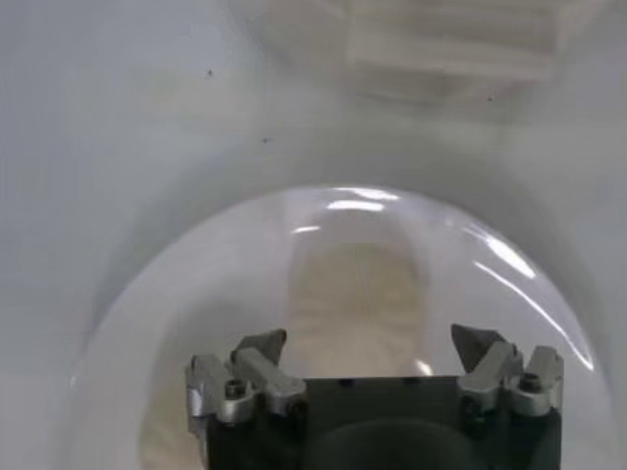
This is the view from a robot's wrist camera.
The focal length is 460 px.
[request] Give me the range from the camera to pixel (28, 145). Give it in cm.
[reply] Pixel (28, 145) has a depth from the camera of 30.0 centimeters.
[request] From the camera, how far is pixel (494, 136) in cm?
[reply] The photo places pixel (494, 136) at a depth of 29.6 centimeters.
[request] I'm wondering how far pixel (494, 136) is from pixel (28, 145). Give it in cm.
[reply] As the crow flies, pixel (28, 145) to pixel (494, 136) is 29.8 centimeters.
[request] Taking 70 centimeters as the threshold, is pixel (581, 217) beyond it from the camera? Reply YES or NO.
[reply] NO
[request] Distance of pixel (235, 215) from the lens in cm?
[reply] The distance from the camera to pixel (235, 215) is 27.7 centimeters.
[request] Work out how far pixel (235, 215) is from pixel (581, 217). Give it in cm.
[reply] The straight-line distance between pixel (235, 215) and pixel (581, 217) is 22.6 centimeters.
